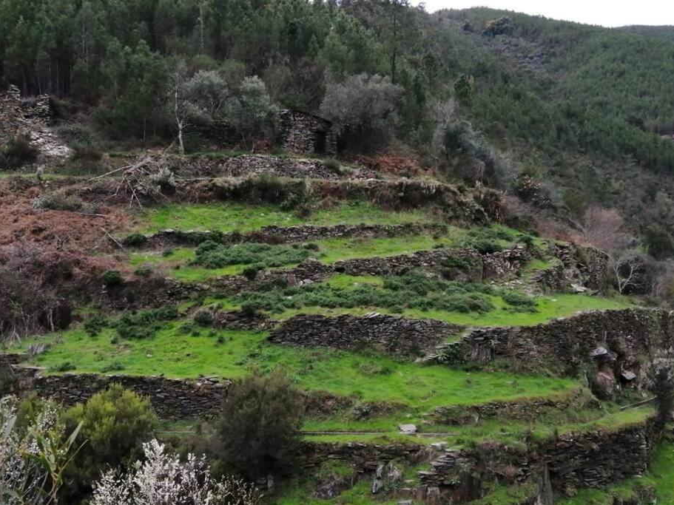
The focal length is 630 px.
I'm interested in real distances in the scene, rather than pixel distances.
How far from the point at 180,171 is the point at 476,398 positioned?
21253mm

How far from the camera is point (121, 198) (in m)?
30.1

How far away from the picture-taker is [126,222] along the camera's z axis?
28.4 meters

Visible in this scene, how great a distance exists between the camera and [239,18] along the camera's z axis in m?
47.0

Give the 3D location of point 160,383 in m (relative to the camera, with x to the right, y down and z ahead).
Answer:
(-5.08, 3.78, 18.29)

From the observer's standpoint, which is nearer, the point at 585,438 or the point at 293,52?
the point at 585,438

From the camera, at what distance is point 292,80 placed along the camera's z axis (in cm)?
4240

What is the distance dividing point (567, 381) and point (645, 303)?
57.7 feet

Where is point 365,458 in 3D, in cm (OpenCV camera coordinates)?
(72, 512, 1559)

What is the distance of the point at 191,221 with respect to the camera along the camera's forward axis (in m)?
29.1

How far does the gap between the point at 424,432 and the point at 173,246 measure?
1509 cm

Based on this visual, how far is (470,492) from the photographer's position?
15048mm

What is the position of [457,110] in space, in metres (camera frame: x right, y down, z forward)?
(10.64, -12.53, 55.22)

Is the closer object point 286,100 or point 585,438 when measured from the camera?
point 585,438

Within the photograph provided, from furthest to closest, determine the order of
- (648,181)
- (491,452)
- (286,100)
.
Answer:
(648,181)
(286,100)
(491,452)

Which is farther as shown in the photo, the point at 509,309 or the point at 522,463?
the point at 509,309

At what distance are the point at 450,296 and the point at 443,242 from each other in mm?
6040

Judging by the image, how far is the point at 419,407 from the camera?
17.3m

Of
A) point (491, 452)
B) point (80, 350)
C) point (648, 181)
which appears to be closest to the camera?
point (491, 452)

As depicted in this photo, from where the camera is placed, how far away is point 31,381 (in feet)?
61.8

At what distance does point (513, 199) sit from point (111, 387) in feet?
96.1

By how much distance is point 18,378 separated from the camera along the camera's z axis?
18982 millimetres

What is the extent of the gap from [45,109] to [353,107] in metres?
18.2
